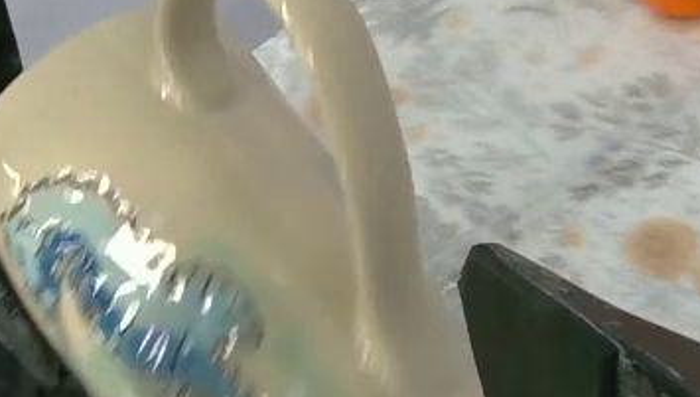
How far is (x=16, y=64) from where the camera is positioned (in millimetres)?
206

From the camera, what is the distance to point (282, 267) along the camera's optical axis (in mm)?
178

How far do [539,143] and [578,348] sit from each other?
0.513 m

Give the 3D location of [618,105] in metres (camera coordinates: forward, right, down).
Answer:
(0.600, 0.177, -0.063)

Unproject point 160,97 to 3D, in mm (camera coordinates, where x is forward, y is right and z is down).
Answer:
(195, -45, -23)

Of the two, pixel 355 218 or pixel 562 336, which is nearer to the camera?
pixel 562 336

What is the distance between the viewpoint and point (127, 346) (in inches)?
7.07

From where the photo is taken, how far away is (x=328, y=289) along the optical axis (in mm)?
177

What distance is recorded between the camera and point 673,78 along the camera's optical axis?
1.946 feet

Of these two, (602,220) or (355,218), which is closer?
(355,218)

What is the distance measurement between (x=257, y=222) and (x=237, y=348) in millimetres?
27

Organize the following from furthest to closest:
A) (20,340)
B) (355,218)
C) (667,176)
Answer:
(667,176)
(20,340)
(355,218)

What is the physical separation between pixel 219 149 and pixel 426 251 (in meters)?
0.419

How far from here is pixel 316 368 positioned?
172 mm

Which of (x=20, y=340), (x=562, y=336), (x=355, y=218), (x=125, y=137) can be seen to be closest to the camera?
(x=562, y=336)

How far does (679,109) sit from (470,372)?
17.64 inches

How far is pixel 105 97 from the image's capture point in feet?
0.633

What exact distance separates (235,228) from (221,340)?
0.024m

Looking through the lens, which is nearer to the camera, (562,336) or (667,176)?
(562,336)

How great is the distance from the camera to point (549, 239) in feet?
1.868

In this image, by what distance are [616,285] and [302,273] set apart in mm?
397

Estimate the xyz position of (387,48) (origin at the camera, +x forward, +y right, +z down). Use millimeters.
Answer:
(712, 28, -124)

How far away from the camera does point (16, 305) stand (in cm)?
20.3
